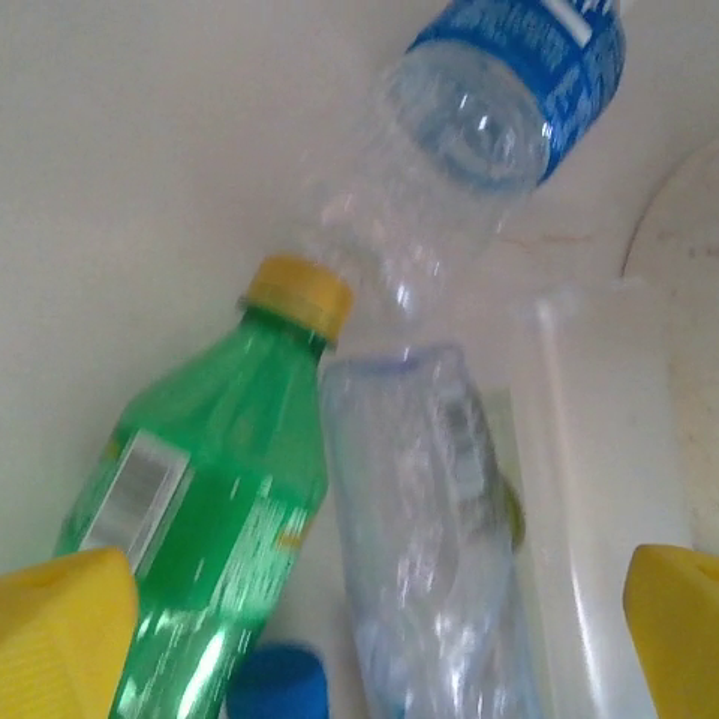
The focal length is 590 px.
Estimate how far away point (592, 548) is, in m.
0.240
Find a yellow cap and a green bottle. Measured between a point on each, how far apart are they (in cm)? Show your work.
Yellow cap: pixel (297, 292), depth ~ 16.4 cm
Green bottle: pixel (204, 510), depth ~ 13.7 cm
Gap in the image plane ~ 5.7 cm
Depth gap = 16.4 - 13.7 = 2.7 cm
Distance = sqrt(gap in the image plane**2 + depth gap**2) = sqrt(5.7**2 + 2.7**2) = 6.3 cm
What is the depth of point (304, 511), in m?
0.155
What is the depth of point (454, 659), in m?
0.175
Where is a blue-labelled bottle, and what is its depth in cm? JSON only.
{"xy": [489, 105], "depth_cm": 16.5}
